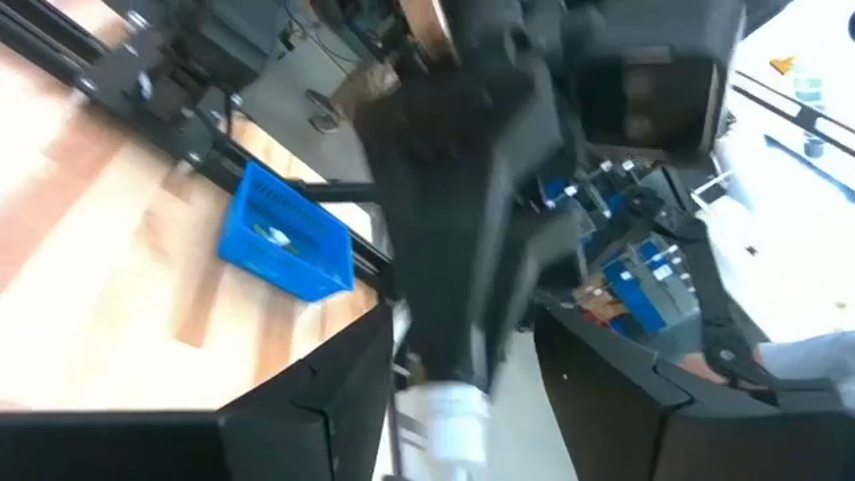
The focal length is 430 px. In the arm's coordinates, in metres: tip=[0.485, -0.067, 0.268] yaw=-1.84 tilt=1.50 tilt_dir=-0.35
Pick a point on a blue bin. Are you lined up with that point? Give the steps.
Blue bin: at (307, 269)
Where the gripper would land if lowered vertically: (468, 321)
Gap right in the image ≈ 0.026 m, ignoring height (the point only appears left of the landing spot because of the viewpoint)
Gap up in the image ≈ 0.314 m
Image right, in the arm's axes = (cos(yaw), sin(yaw)) = (cos(-1.84), sin(-1.84)) = (-0.266, -0.964)
Image up, in the arm's axes = (-sin(yaw), cos(yaw)) = (0.964, -0.266)
Move = gap right × image right + gap up × image up = 0.026 × (-0.266, -0.964) + 0.314 × (0.964, -0.266) = (0.296, -0.109) m
New position = tip + move = (0.485, -0.067) + (0.296, -0.109) = (0.781, -0.176) m
Distance to move = √(0.296² + (-0.109)²) = 0.315 m
Lined up (within 0.02 m)? 0.315 ≥ 0.02, so no
